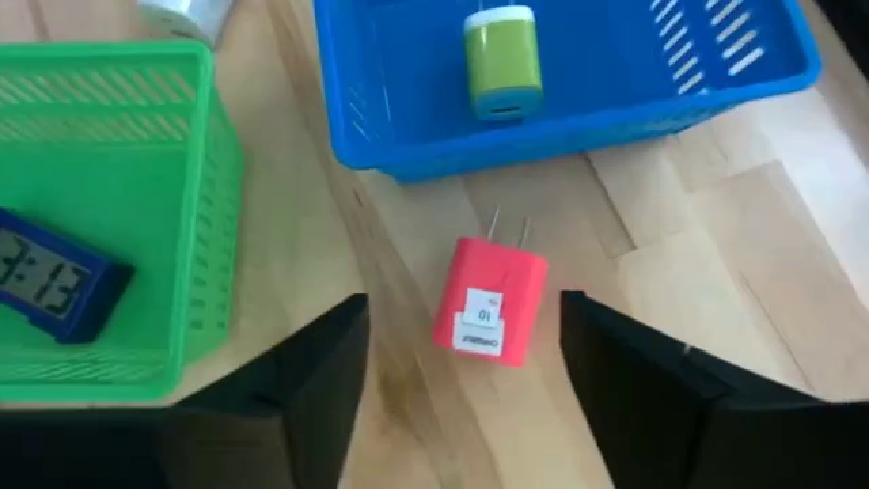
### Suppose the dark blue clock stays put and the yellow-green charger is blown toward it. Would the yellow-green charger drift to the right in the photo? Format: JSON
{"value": "no"}

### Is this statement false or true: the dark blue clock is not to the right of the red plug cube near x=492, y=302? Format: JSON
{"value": "true"}

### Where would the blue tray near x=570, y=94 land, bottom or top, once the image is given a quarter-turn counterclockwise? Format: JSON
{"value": "top"}

